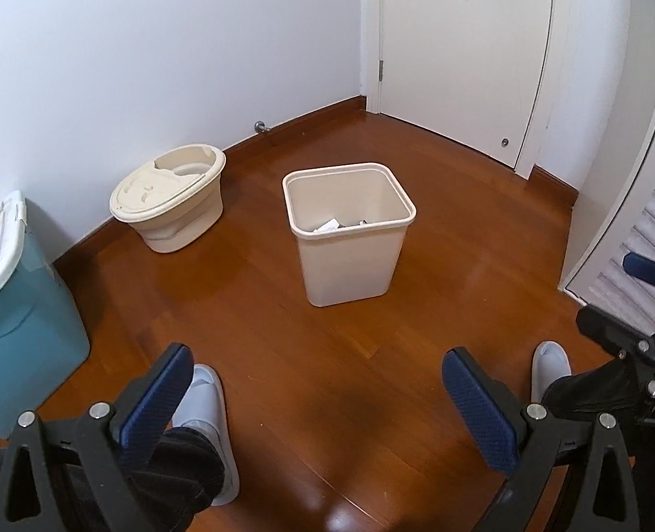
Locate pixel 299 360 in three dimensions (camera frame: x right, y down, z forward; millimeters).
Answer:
(-58, 205, 624)

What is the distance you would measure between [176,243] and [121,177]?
13.15 inches

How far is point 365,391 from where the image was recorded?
22.73 inches

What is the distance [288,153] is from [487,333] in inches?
39.69

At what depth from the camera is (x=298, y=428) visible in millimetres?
527

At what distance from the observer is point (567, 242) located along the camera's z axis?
86.7cm

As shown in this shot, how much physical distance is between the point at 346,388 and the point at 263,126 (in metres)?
1.071

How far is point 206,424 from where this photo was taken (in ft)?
1.487

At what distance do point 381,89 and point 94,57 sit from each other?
4.447 feet

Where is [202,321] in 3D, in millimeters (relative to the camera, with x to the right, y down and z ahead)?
(-306, 138, 683)

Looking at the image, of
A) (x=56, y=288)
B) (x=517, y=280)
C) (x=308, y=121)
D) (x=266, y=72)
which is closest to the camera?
(x=56, y=288)

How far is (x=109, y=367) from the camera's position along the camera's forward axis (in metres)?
0.577

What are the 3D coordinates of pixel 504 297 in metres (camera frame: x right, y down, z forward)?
(0.490, 0.088, 0.721)

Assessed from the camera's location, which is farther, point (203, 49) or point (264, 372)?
point (203, 49)

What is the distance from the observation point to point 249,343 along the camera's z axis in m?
0.647

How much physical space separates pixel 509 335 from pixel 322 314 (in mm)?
482

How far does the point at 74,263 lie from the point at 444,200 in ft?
4.381

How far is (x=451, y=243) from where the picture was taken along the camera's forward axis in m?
0.852

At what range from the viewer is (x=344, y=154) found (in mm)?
1189

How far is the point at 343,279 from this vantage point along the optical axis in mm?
645

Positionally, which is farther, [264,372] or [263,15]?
[263,15]

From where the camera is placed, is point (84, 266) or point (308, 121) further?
point (308, 121)

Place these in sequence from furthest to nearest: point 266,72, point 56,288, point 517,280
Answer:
point 266,72, point 517,280, point 56,288
